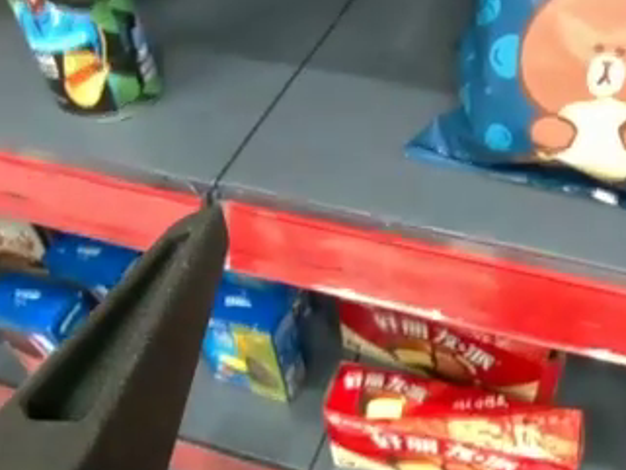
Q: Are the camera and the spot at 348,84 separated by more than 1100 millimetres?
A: no
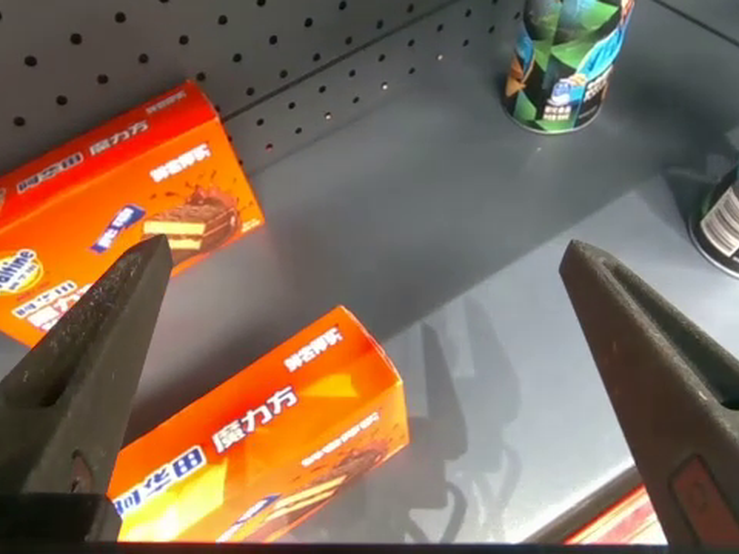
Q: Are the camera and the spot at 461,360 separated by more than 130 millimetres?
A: yes
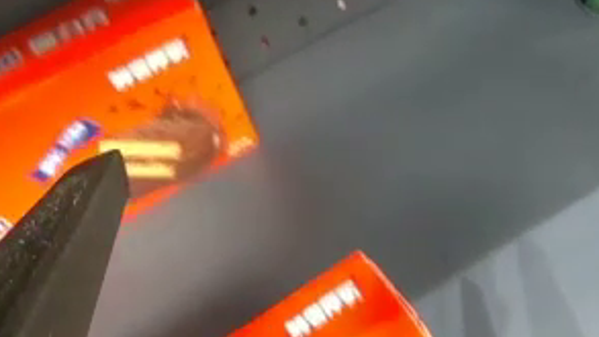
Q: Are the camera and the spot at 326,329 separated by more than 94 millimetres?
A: yes
